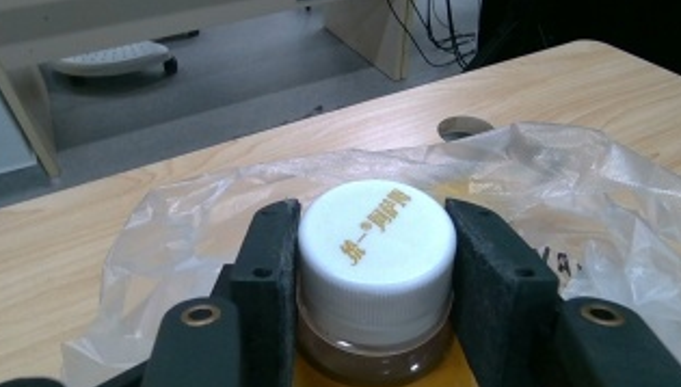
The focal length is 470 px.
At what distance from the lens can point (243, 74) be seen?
69.33 inches

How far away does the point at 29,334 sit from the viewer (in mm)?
256

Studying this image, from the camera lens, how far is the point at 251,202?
0.789ft

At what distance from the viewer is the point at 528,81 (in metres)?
0.479

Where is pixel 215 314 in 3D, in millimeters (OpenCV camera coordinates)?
(-18, 18, 67)

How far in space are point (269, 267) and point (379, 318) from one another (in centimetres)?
1.9

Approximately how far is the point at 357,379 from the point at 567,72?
495 millimetres

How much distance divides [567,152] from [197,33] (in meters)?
2.042

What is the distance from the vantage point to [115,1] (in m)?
1.157

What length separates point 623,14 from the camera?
135.0 centimetres

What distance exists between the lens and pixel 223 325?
65mm

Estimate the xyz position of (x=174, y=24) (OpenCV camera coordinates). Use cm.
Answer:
(-44.9, -45.3, 126.1)

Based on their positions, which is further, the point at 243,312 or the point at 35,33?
the point at 35,33

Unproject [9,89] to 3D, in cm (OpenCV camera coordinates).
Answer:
(-82.0, -25.7, 113.5)

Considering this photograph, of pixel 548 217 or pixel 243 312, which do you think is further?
pixel 548 217

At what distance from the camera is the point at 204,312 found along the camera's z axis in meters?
0.069

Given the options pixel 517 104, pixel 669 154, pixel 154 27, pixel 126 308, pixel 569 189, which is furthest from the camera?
pixel 154 27

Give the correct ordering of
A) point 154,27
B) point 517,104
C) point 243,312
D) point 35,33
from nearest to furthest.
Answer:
point 243,312 < point 517,104 < point 35,33 < point 154,27

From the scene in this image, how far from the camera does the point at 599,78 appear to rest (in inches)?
18.88

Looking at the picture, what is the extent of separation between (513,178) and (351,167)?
86 mm

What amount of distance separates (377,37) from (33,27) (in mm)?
1080

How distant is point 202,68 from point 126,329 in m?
1.788

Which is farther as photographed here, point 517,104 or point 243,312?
point 517,104
